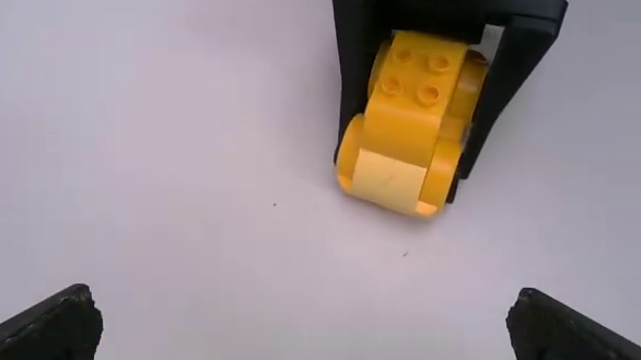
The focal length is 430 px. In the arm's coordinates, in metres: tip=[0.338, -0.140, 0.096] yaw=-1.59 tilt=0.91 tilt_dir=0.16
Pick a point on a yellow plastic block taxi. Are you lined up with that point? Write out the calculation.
Yellow plastic block taxi: pixel (406, 114)
Spot straight below the gripper: (359, 334)
Gap right in the image ≈ 0.031 m
Gap up in the image ≈ 0.086 m
Image right, in the arm's axes = (cos(yaw), sin(yaw)) = (cos(-1.59), sin(-1.59)) = (-0.019, -1.000)
Image up, in the arm's axes = (-sin(yaw), cos(yaw)) = (1.000, -0.019)
Move = gap right · image right + gap up · image up = 0.031 · (-0.019, -1.000) + 0.086 · (1.000, -0.019) = (0.085, -0.033) m
Goal = tip + move = (0.338, -0.140) + (0.085, -0.033) = (0.423, -0.173) m
Distance to move = √(0.085² + (-0.033)²) = 0.091 m
Lined up (within 0.02 m)? 0.091 ≥ 0.02, so no
